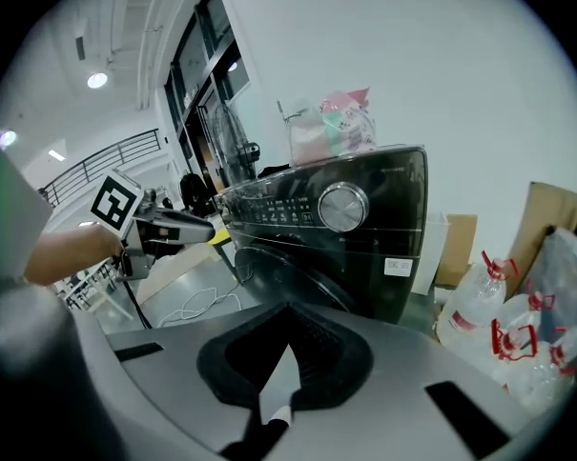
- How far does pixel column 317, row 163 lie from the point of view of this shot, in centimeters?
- 18.6cm
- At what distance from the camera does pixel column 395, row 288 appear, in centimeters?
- 19.3cm
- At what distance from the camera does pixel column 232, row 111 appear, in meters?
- 1.588m
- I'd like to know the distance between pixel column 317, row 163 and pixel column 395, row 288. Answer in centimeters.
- 23.2cm
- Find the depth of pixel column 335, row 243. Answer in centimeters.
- 22.6cm
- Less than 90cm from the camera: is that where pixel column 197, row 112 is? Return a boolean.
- false
